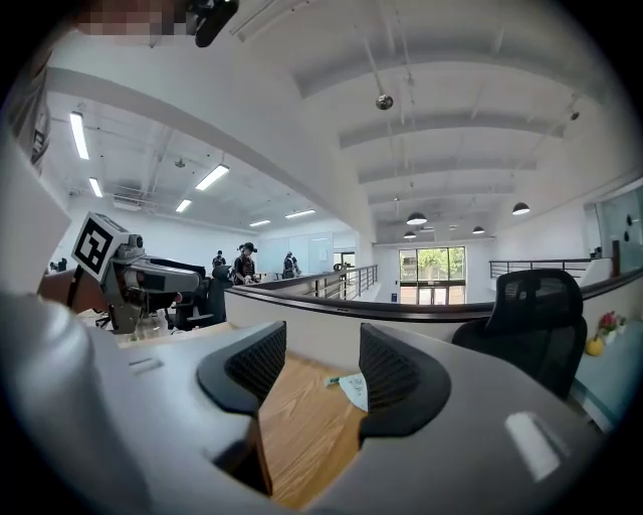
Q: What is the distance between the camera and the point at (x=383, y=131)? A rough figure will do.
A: I'd say 248 centimeters.
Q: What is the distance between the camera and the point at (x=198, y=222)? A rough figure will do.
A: I'd say 506 centimeters.
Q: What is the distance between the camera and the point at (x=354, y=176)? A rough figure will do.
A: I'd say 396 centimeters.
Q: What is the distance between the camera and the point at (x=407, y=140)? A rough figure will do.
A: I'd say 262 centimeters.
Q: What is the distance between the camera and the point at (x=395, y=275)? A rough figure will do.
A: I'd say 636 centimeters.
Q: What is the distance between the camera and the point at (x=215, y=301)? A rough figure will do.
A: I'd say 148 centimeters.
